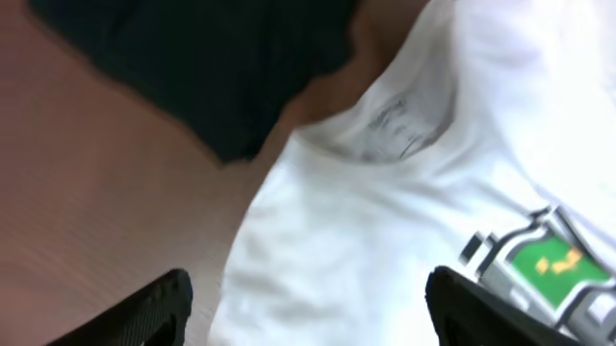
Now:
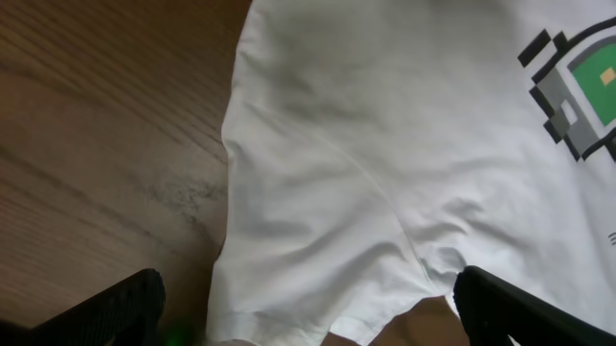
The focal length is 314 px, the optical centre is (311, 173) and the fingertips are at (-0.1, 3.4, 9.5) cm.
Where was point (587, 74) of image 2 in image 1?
[525, 265]
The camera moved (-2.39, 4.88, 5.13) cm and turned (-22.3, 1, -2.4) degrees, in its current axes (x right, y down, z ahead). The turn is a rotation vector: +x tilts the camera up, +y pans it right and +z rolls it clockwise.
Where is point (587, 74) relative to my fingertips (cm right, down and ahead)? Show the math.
Same point in image 1: (525, 265)
Lens distortion: small
With the camera's turn undone = (525, 265) rotated by (22.3, -1, 2.4) degrees = (507, 148)
Disparity in x = 507 - 587 = -80 px
Pixels from centre = 507 - 311 = 196 px
Depth = (focal length * move right - pixels from centre * move ahead) / disparity = (314 * (-2.39) - 196 * 5.13) / (-80) = (-750.46 - 1005.48) / (-80) = -1755.94 / (-80) = 21.9 cm
Right of the camera ≈ 19.6 cm
Down from the camera ≈ -7.1 cm
From the fingertips = (right, down, depth) - fingertips = (19.6, -7.1, 21.9) - (-0.1, 3.4, 9.5) = (19.7, -10.5, 12.4) cm
Between the fingers? no
